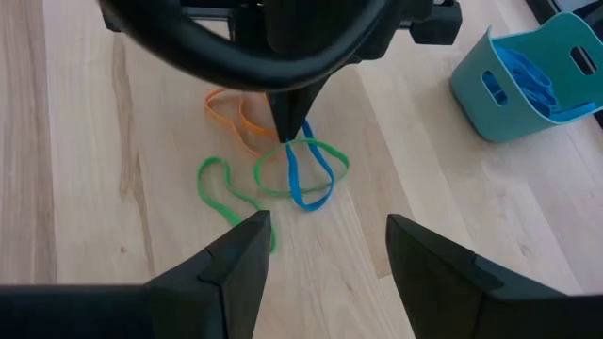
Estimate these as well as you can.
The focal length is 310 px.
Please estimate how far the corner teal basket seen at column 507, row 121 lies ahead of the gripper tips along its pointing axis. Around 16.4 cm forward.
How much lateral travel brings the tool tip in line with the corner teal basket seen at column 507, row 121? Best guess: 16.4 cm to the right.
